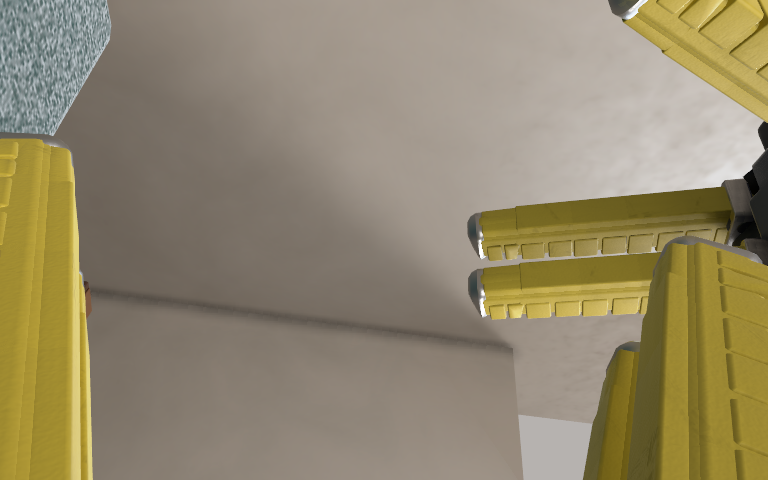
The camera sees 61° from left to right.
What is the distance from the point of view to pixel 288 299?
172.3 centimetres

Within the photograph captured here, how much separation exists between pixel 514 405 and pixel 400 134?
853 millimetres

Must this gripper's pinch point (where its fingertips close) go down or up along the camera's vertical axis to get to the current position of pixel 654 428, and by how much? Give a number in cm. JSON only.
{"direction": "down", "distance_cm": 2.0}

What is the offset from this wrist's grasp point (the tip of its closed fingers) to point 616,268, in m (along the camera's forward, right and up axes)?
(0.103, 0.093, -0.004)

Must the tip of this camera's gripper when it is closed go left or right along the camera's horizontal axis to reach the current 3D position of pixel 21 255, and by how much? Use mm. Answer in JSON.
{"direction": "left", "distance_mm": 49}

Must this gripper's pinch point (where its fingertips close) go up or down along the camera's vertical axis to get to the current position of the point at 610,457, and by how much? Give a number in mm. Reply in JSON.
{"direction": "down", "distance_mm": 34}

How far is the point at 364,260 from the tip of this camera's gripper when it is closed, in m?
1.433

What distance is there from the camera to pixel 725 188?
260 mm

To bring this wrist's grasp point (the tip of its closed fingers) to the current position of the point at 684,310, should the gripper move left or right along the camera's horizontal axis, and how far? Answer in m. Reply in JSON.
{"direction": "right", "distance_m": 0.057}

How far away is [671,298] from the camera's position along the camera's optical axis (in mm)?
117

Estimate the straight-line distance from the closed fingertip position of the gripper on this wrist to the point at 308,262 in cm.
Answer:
146.2

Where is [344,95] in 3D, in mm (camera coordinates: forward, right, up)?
(1207, -73, 268)

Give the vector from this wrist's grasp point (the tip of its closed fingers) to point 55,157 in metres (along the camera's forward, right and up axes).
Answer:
(-0.024, -0.058, 0.022)

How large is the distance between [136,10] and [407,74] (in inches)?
18.64

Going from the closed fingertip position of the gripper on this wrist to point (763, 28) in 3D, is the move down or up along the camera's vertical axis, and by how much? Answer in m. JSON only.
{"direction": "up", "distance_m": 0.057}

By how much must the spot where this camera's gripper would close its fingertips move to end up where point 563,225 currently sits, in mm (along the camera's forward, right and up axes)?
(122, 78, 13)

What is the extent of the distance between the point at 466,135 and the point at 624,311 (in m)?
1.033

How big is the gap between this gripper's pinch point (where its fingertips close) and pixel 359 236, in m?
1.365

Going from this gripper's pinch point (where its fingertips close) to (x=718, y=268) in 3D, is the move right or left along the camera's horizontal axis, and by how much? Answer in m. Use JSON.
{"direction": "right", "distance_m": 0.070}

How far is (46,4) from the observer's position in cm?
46.2
